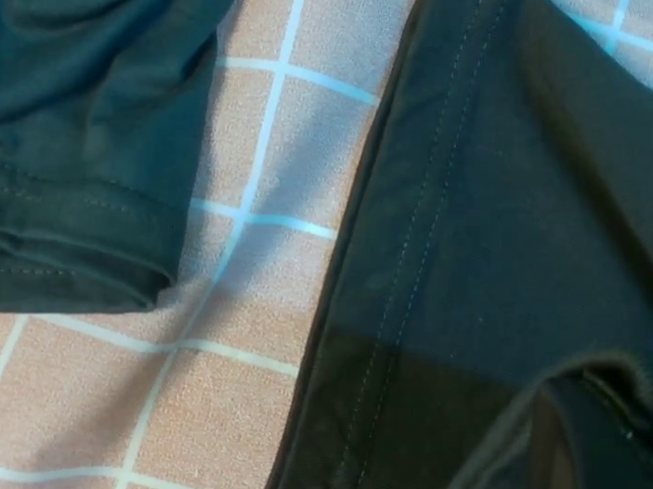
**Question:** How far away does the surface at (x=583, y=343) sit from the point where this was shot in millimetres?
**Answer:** Its depth is about 243 mm.

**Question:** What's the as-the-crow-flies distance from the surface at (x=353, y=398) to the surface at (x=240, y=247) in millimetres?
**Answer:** Somewhere around 53 mm.

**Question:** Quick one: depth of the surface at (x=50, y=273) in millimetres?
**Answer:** The depth is 214 mm.

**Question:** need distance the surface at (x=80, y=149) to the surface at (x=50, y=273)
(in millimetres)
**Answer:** Estimated: 34 mm.

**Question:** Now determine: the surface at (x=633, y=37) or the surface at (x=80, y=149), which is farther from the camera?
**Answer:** The surface at (x=633, y=37) is further away.

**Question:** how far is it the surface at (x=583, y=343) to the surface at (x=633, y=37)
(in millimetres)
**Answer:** Roughly 94 mm in a straight line.

